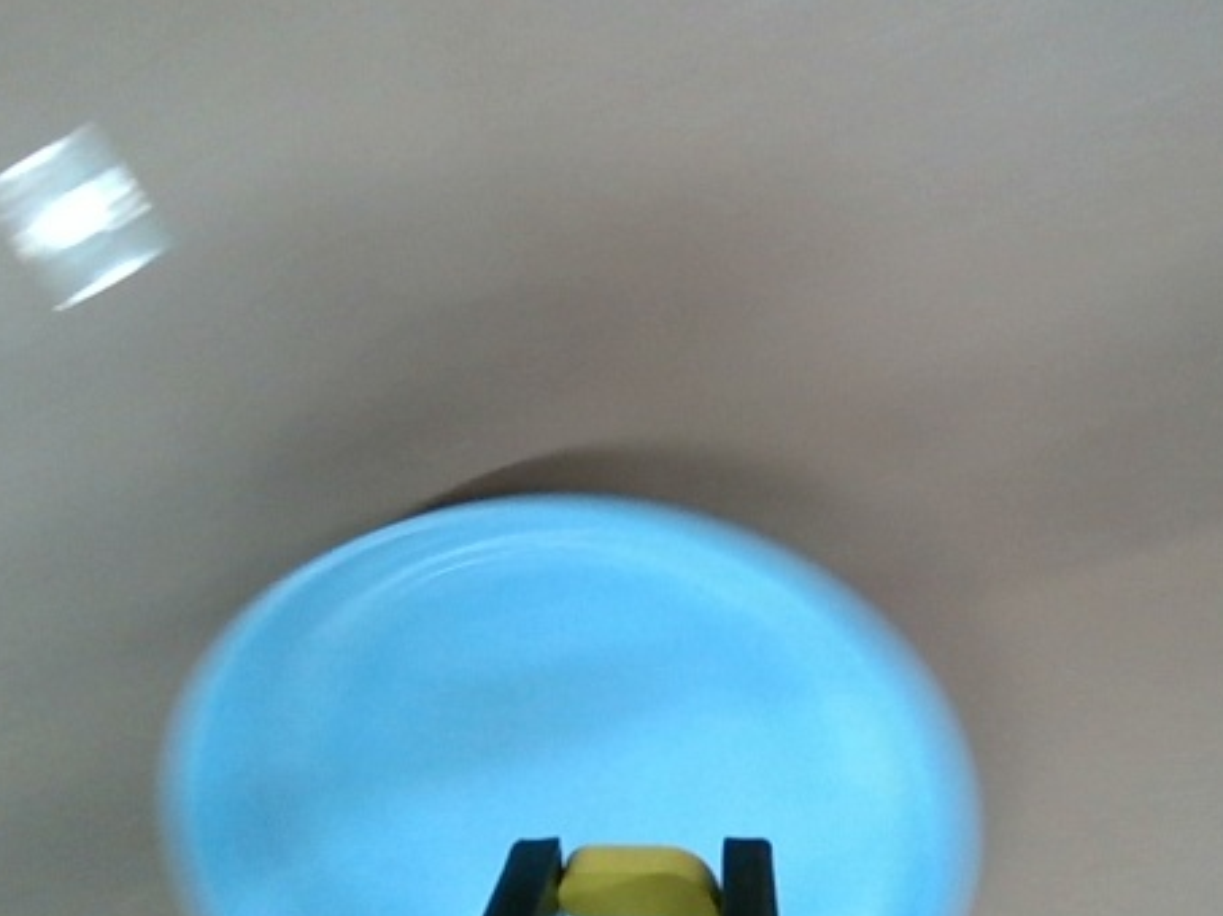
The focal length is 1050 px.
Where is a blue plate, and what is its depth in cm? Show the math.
Location: (581, 668)
Edge pixels: (166, 769), (962, 739)
Apparent span = √((962 − 166)² + (769 − 739)²) = 797 px
Real span ≈ 20.4 cm
Distance from the camera = focal length × real span / apparent span = 1050 × 20.4 / 797 = 26.9 cm
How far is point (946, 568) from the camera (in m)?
0.261
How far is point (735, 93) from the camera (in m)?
0.220
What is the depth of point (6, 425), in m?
0.249
